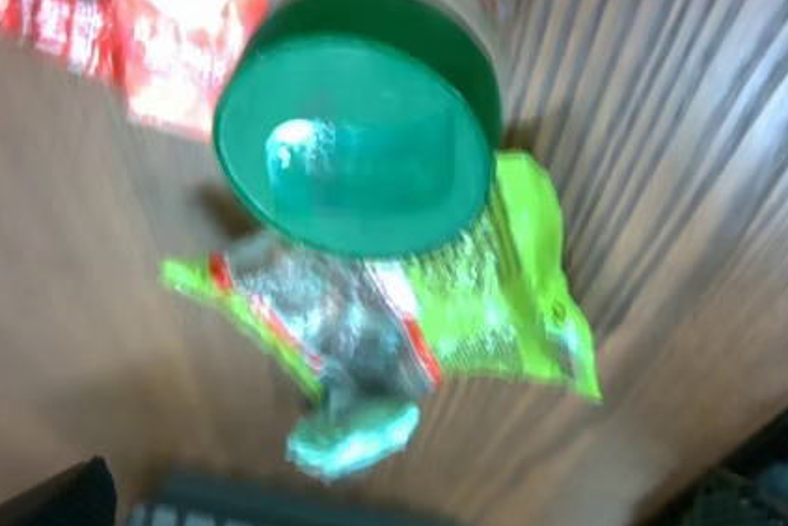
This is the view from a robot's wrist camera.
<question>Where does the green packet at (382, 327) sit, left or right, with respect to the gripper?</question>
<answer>Going by the photo, left.</answer>
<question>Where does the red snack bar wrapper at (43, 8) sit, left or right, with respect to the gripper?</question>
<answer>Going by the photo, left.</answer>
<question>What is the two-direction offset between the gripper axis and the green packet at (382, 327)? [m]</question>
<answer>Aligning the claw with the green packet at (382, 327) in the gripper's frame takes 0.012 meters left and 0.074 meters down.</answer>
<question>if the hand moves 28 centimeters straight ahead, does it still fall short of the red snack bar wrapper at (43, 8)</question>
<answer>Nope.</answer>
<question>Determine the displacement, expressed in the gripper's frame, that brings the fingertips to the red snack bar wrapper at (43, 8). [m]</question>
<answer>It's 0.122 meters left, 0.068 meters up and 0.146 meters forward.</answer>
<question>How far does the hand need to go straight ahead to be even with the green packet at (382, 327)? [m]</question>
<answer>About 0.180 meters along the axis.</answer>
